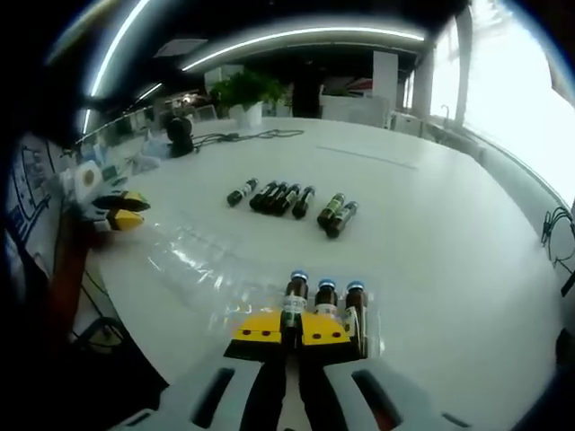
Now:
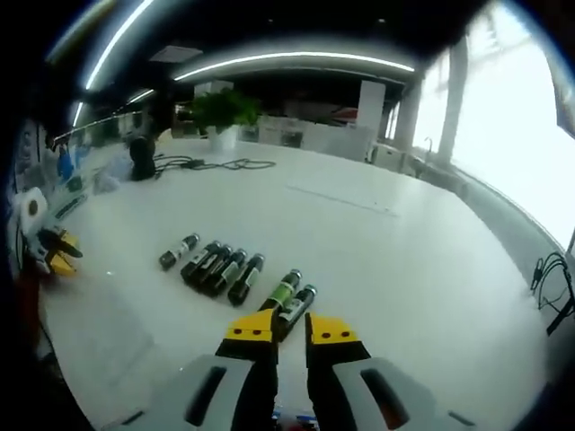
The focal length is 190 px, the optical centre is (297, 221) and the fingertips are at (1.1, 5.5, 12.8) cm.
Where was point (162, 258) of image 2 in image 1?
[230, 196]
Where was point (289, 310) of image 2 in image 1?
[340, 214]
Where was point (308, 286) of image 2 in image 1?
[352, 202]
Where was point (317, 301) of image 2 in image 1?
[359, 214]
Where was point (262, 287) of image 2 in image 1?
[317, 205]
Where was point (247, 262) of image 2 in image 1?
[303, 190]
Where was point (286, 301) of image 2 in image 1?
[337, 209]
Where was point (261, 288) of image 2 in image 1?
[316, 206]
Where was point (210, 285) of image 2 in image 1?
[277, 206]
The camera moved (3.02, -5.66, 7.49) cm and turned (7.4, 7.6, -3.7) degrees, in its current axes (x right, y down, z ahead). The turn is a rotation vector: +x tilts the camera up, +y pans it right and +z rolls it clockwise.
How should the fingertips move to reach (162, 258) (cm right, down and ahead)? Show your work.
Match in image 1: (230, 196)
Lens distortion: too large to triangulate
Estimated depth ≈ 18.9 cm
Right of the camera ≈ -16.8 cm
Down from the camera ≈ 4.6 cm
From the fingertips = (right, down, depth) - fingertips = (-16.8, 4.6, 18.9) - (1.1, 5.5, 12.8) = (-17.9, -0.9, 6.1) cm
Between the fingers? no
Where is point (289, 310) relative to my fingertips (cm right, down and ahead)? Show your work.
Match in image 1: (340, 214)
Lens distortion: too large to triangulate
Estimated depth ≈ 15.9 cm
Right of the camera ≈ -0.7 cm
Down from the camera ≈ 8.1 cm
From the fingertips = (right, down, depth) - fingertips = (-0.7, 8.1, 15.9) - (1.1, 5.5, 12.8) = (-1.8, 2.6, 3.1) cm
Between the fingers? no
